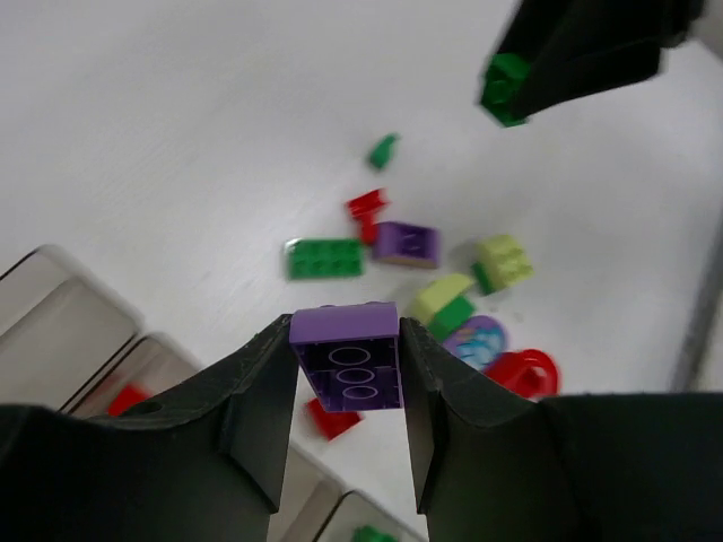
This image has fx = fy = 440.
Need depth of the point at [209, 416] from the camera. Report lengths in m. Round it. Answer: 0.07 m.
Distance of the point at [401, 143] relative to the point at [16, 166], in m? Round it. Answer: 0.31 m.
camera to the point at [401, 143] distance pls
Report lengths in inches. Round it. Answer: 17 in.
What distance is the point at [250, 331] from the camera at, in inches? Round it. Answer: 13 in.
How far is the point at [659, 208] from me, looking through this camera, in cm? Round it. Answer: 52 cm.
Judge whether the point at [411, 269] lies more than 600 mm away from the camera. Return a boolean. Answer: False
